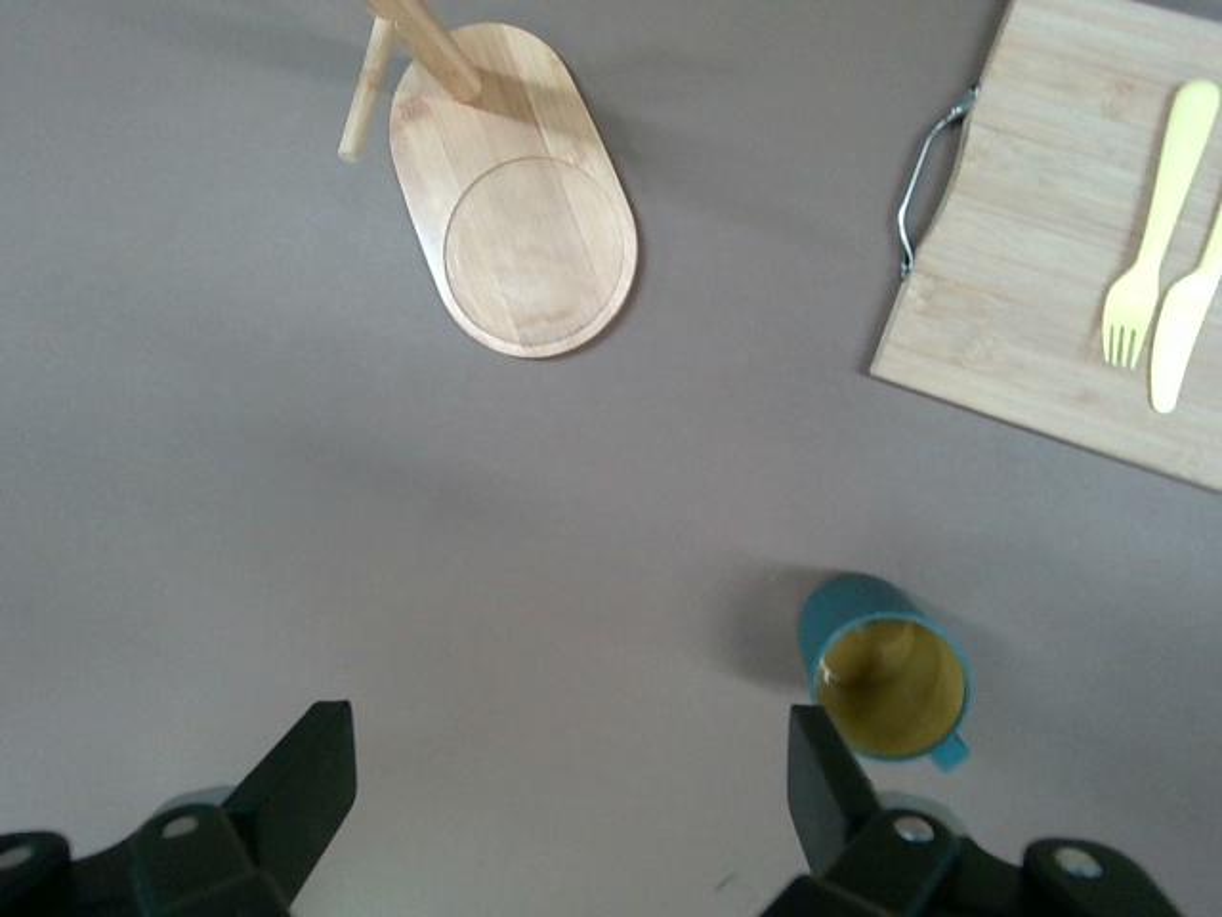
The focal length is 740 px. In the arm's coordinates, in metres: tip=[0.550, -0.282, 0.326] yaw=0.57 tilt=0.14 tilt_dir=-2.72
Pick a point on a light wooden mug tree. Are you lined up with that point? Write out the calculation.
Light wooden mug tree: at (516, 199)
Going straight down, the gripper lands at: (671, 525)
Offset right in the picture ≈ -0.095 m
Offset up in the picture ≈ 0.214 m
Picture right, in the arm's axes = (cos(yaw), sin(yaw)) = (cos(0.57), sin(0.57)) = (0.842, 0.540)
Picture up, in the arm's axes = (-sin(yaw), cos(yaw)) = (-0.540, 0.842)
Move = offset right * picture right + offset up * picture up = -0.095 * (0.842, 0.540) + 0.214 * (-0.540, 0.842) = (-0.196, 0.129) m
Target = tip + move = (0.550, -0.282) + (-0.196, 0.129) = (0.354, -0.153) m
Length of the move = sqrt((-0.196)^2 + 0.129^2) = 0.235 m
Lined up (within 0.02 m)? 0.235 >= 0.02, so no
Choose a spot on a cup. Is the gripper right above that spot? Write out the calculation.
Cup: at (888, 677)
Going straight down, the gripper lands at: (671, 525)
Offset right in the picture ≈ 0.137 m
Offset up in the picture ≈ -0.096 m
Picture right, in the arm's axes = (cos(yaw), sin(yaw)) = (cos(0.57), sin(0.57)) = (0.842, 0.540)
Picture up, in the arm's axes = (-sin(yaw), cos(yaw)) = (-0.540, 0.842)
Move = offset right * picture right + offset up * picture up = 0.137 * (0.842, 0.540) + (-0.096) * (-0.540, 0.842) = (0.167, -0.007) m
Target = tip + move = (0.550, -0.282) + (0.167, -0.007) = (0.717, -0.289) m
Length of the move = sqrt(0.167^2 + (-0.007)^2) = 0.167 m
Lined up (within 0.02 m)? 0.167 >= 0.02, so no
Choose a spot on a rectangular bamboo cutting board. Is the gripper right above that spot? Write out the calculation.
Rectangular bamboo cutting board: at (990, 333)
Going straight down, the gripper lands at: (671, 525)
Offset right in the picture ≈ 0.194 m
Offset up in the picture ≈ 0.117 m
Picture right, in the arm's axes = (cos(yaw), sin(yaw)) = (cos(0.57), sin(0.57)) = (0.842, 0.540)
Picture up, in the arm's axes = (-sin(yaw), cos(yaw)) = (-0.540, 0.842)
Move = offset right * picture right + offset up * picture up = 0.194 * (0.842, 0.540) + 0.117 * (-0.540, 0.842) = (0.100, 0.203) m
Target = tip + move = (0.550, -0.282) + (0.100, 0.203) = (0.650, -0.079) m
Length of the move = sqrt(0.100^2 + 0.203^2) = 0.226 m
Lined up (within 0.02 m)? 0.226 >= 0.02, so no
